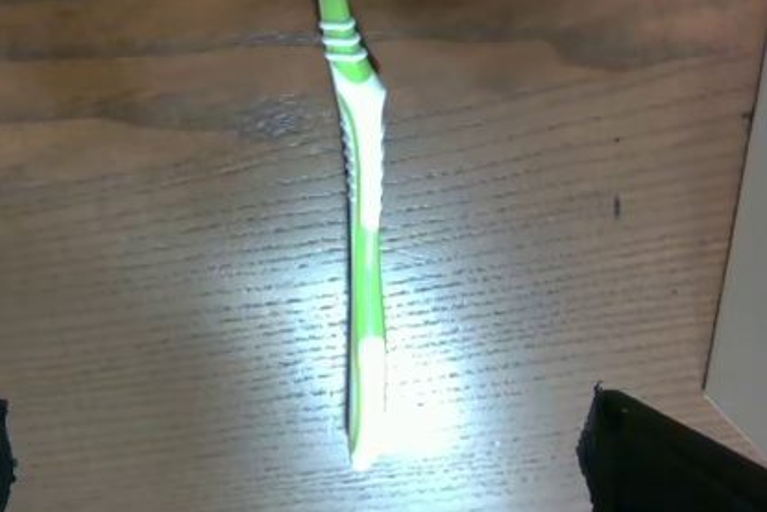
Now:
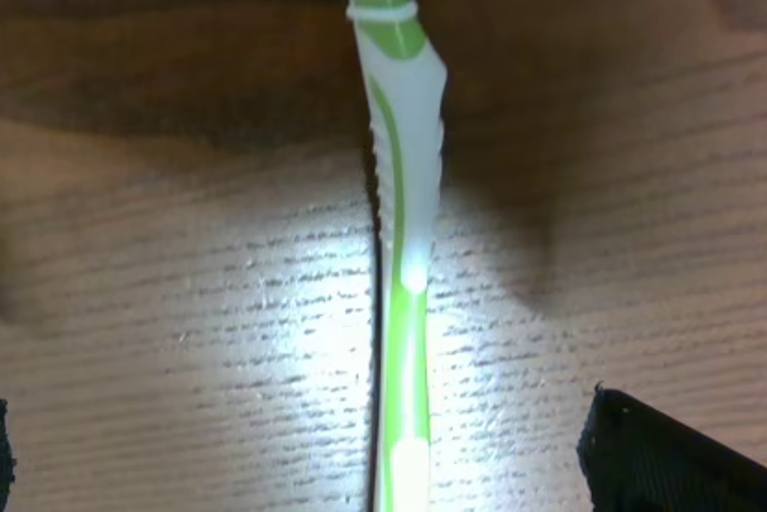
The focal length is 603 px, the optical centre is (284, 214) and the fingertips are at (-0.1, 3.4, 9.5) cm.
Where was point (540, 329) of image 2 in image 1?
[461, 265]
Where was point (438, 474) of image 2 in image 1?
[396, 374]
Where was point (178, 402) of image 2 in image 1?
[212, 317]
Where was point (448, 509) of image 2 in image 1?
[402, 403]
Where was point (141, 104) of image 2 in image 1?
[197, 109]
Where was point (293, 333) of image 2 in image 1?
[292, 267]
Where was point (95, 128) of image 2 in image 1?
[167, 125]
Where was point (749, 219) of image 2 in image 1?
[594, 187]
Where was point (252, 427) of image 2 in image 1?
[264, 337]
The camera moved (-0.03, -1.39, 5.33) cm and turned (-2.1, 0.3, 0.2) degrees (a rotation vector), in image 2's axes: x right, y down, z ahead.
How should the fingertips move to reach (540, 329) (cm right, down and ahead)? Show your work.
Same point in image 1: (461, 265)
Lens distortion: small
Corrected for the turn = (461, 265) rotated by (2.1, -0.3, -0.2) degrees = (457, 242)
Disparity in y = 242 - 329 = -87 px
Pixels from centre = 242 - 214 = 28 px
Depth = (focal length * move down - pixels from centre * move ahead) / disparity = (603 * (-1.39) - 28 * 5.33) / (-87) = (-838.17 - 149.24) / (-87) = -987.41 / (-87) = 11.3 cm
Right of the camera = (x - centre x) * depth / focal length = (540 - 284) * 11.3 / 603 = 4.8 cm
Down from the camera = (y - centre y) * depth / focal length = (329 - 214) * 11.3 / 603 = 2.2 cm
From the fingertips = (right, down, depth) - fingertips = (4.8, 2.2, 11.3) - (-0.1, 3.4, 9.5) = (4.9, -1.2, 1.8) cm
If I closed now, would that point be between the fingertips? no
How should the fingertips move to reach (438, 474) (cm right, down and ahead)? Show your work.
Same point in image 1: (396, 374)
Lens distortion: small
Corrected for the turn = (396, 374) rotated by (2.1, -0.3, -0.2) degrees = (392, 350)
Disparity in y = 350 - 474 = -124 px
Pixels from centre = 350 - 214 = 136 px
Depth = (focal length * move down - pixels from centre * move ahead) / disparity = (603 * (-1.39) - 136 * 5.33) / (-124) = (-838.17 - 724.88) / (-124) = -1563.05 / (-124) = 12.6 cm
Right of the camera = (x - centre x) * depth / focal length = (438 - 284) * 12.6 / 603 = 3.2 cm
Down from the camera = (y - centre y) * depth / focal length = (474 - 214) * 12.6 / 603 = 5.4 cm
From the fingertips = (right, down, depth) - fingertips = (3.2, 5.4, 12.6) - (-0.1, 3.4, 9.5) = (3.3, 2.0, 3.1) cm
If I closed now, would that point be between the fingertips? no
